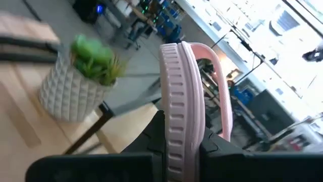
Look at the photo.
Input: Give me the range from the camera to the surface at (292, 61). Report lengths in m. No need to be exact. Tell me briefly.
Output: The surface at (292, 61) sits 3.6m from the camera.
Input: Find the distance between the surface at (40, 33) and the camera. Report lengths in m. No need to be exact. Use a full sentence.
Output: The distance between the lens and the surface at (40, 33) is 0.5m.
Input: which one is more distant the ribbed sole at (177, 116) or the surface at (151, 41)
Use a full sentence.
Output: Out of the ribbed sole at (177, 116) and the surface at (151, 41), the one further from the camera is the surface at (151, 41).
